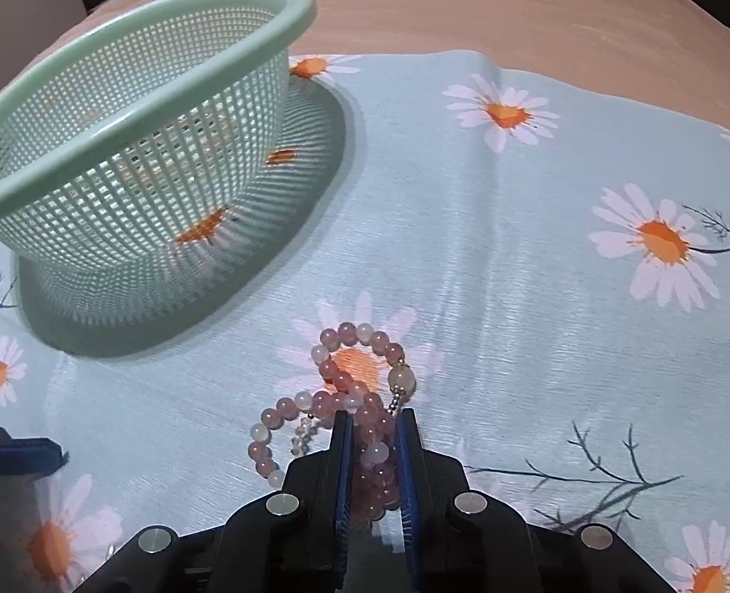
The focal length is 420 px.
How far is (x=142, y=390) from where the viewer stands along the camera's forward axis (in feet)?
0.448

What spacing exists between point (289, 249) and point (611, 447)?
135 millimetres

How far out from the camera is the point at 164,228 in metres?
0.149

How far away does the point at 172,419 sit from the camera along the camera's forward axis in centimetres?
12.9

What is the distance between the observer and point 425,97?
198 mm

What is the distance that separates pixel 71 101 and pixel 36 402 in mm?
200

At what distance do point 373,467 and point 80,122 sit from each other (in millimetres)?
283

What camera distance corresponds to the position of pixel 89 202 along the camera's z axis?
0.115m

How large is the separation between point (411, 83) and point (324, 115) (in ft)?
0.169

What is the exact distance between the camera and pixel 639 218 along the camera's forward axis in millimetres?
143

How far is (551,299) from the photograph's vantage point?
0.437 ft

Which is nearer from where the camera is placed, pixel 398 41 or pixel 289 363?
pixel 289 363

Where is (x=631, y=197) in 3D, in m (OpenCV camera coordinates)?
(0.114, -0.044, 0.149)

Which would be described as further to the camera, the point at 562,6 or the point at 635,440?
the point at 562,6

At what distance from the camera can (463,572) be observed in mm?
61

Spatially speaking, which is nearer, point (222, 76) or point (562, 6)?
point (222, 76)

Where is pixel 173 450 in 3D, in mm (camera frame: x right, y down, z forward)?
(-64, 51, 122)
